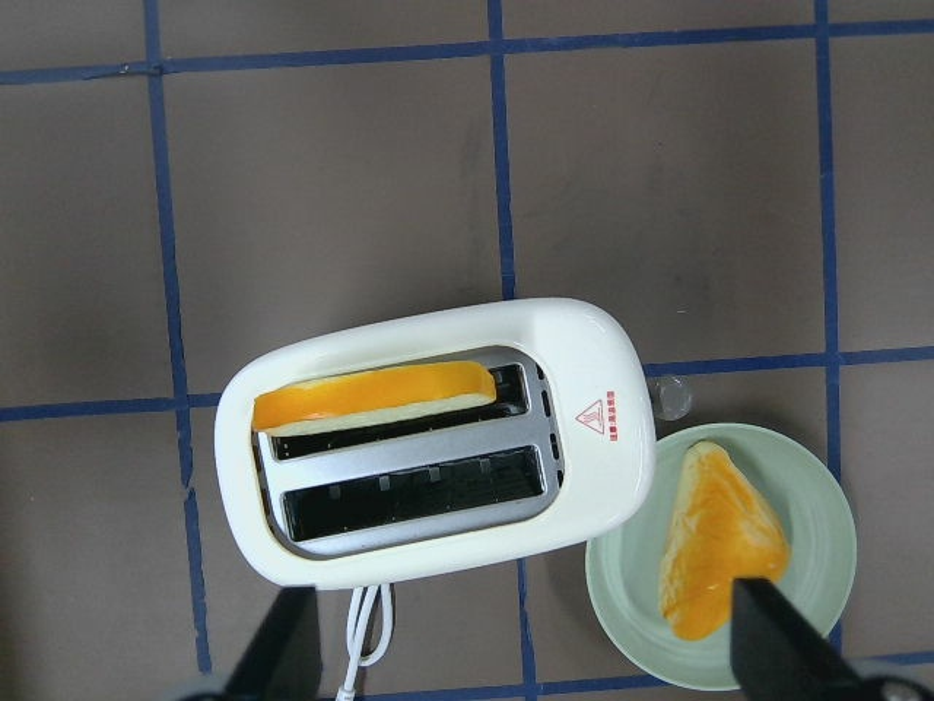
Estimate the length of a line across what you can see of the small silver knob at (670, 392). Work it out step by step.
Actual size: about 2.4 cm
Edge pixels: (667, 375), (676, 419)
Size in the image = sqrt((676 - 667)^2 + (419 - 375)^2) = 45 px
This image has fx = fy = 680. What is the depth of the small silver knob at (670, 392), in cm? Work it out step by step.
Distance from the camera = focal length * actual size / size in the image = 680 * 2.4 / 45 = 36.3 cm
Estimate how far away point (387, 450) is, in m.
0.340
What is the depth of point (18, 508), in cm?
50.1
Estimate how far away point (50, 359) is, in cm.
49.2
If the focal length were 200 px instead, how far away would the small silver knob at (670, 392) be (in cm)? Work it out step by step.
Distance from the camera = focal length * actual size / size in the image = 200 * 2.4 / 45 = 10.7 cm
